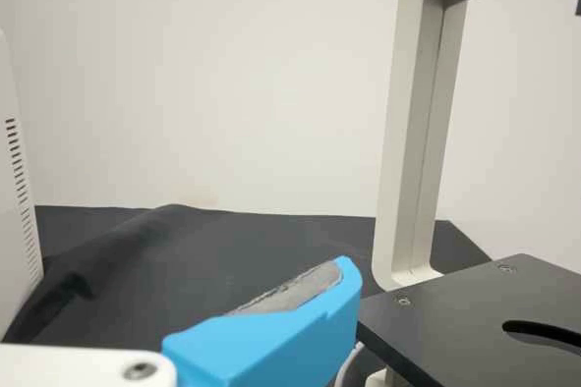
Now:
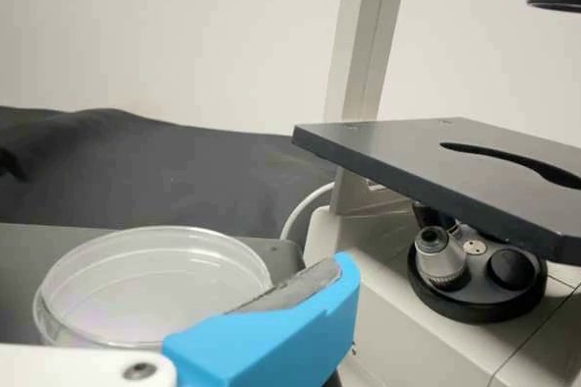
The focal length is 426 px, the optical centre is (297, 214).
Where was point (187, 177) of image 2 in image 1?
[242, 279]
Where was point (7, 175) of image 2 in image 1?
[77, 298]
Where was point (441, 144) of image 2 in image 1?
[504, 327]
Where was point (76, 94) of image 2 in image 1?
[141, 191]
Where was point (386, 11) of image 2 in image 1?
[428, 166]
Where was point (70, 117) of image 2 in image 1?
[134, 223]
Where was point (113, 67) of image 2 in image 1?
[174, 164]
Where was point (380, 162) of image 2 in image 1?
[436, 383]
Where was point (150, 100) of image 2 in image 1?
[208, 191]
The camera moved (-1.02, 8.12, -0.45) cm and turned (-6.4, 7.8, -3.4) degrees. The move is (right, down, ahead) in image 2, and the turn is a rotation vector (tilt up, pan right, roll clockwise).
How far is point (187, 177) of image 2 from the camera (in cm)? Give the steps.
In image 1: (242, 279)
Lens distortion: small
With the camera's turn undone = (242, 279) rotated by (6.4, -7.8, 3.4) degrees = (180, 227)
Parallax in y = 227 − 177 = 50 px
Pixels from centre = 227 − 214 = 13 px
Depth = (focal length × move down − pixels from centre × move ahead) ÷ parallax = (426 × 8.12 − 13 × (-0.45)) ÷ 50 = (3459.12 − (-5.85)) ÷ 50 = 3464.97 ÷ 50 = 69.3 cm
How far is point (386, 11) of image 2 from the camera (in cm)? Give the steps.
In image 1: (428, 166)
Lens distortion: small
With the camera's turn undone = (428, 166) rotated by (6.4, -7.8, 3.4) degrees = (372, 125)
Parallax in y = 125 − 11 = 114 px
Pixels from centre = 125 − 214 = -89 px
Depth = (focal length × move down − pixels from centre × move ahead) ÷ parallax = (426 × 8.12 − (-89) × (-0.45)) ÷ 114 = (3459.12 − 40.05) ÷ 114 = 3419.07 ÷ 114 = 30.0 cm
